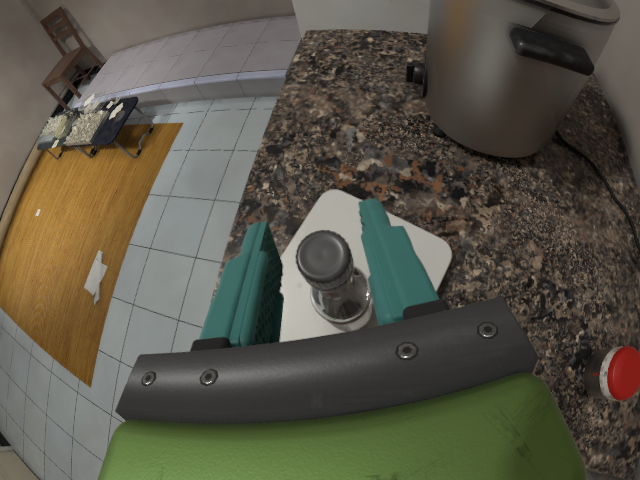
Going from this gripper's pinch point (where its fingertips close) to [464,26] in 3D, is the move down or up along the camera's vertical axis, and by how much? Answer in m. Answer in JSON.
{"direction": "up", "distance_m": 0.201}

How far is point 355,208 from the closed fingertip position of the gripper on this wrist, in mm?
213

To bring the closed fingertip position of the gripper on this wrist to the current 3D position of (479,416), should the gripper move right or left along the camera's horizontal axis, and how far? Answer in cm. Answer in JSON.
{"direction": "right", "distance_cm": 2.7}

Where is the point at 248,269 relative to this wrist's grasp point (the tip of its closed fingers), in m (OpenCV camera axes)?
(-0.026, 0.013, -0.038)

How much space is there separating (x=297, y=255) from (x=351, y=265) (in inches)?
1.05

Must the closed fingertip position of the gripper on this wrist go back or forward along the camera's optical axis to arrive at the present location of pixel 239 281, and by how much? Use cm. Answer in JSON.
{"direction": "back", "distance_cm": 4.5}

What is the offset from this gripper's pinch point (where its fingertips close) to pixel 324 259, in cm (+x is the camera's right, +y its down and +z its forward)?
(0.3, 1.1, -0.7)

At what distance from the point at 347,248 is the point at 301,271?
0.079 ft

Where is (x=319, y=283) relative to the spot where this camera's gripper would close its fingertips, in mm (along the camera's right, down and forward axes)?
(0, 23, -8)

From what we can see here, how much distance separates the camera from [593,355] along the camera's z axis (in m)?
0.25

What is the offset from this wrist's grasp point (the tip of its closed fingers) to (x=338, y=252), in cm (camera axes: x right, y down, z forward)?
(0.9, 0.8, -0.7)

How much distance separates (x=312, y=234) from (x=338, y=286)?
30 millimetres

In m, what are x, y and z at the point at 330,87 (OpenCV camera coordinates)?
(0.017, -0.245, 0.463)

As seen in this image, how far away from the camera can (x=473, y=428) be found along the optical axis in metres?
0.04

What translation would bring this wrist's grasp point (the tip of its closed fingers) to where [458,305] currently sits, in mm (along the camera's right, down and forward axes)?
(154, 75, 165)

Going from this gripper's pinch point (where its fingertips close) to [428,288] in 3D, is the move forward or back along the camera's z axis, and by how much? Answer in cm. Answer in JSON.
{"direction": "back", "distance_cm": 6.8}

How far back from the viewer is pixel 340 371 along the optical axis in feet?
0.19

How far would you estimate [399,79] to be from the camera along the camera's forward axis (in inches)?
17.70

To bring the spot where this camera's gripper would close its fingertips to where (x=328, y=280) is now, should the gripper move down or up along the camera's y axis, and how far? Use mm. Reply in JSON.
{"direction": "down", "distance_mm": 21}

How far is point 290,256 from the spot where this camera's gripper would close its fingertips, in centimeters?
20.1
